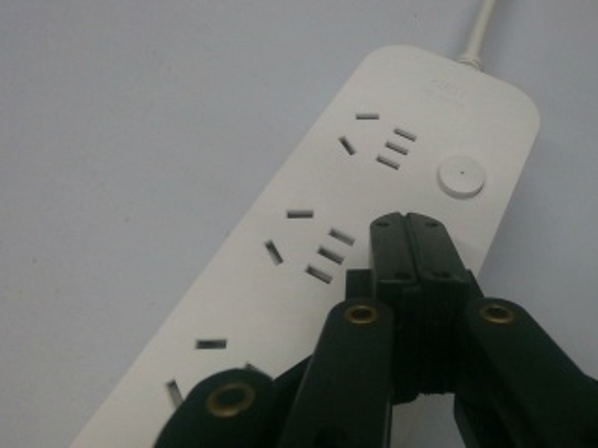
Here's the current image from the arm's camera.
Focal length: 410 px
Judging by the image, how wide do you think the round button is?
15 mm

